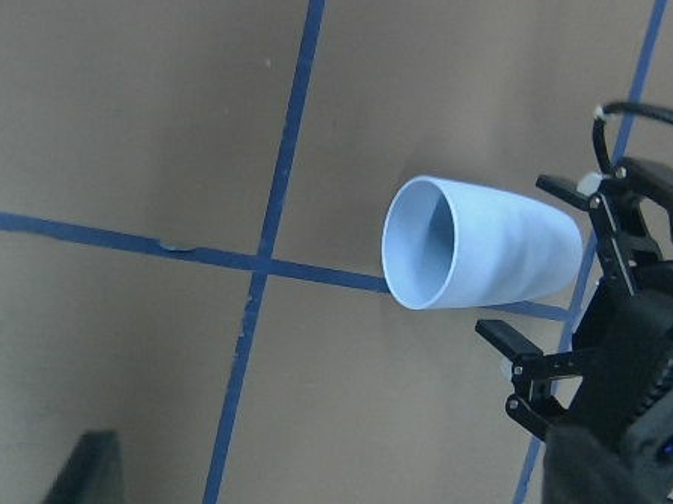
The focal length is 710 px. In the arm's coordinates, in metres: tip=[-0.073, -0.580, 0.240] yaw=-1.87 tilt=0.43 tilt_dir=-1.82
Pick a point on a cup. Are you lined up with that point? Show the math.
Cup: pixel (465, 245)
Where the gripper would land: (118, 266)
Error right in the picture ≈ 0.173 m
Error up in the picture ≈ 0.008 m
Picture right, in the arm's axes = (cos(yaw), sin(yaw)) = (cos(-1.87), sin(-1.87)) = (-0.295, -0.956)
Picture up, in the arm's axes = (-sin(yaw), cos(yaw)) = (0.956, -0.295)
Move = error right × picture right + error up × picture up = 0.173 × (-0.295, -0.956) + 0.008 × (0.956, -0.295) = (-0.043, -0.168) m
Target = tip + move = (-0.073, -0.580) + (-0.043, -0.168) = (-0.116, -0.748) m
Length of the move = √((-0.043)² + (-0.168)²) = 0.173 m
Lined up (within 0.02 m)? 0.173 ≥ 0.02, so no
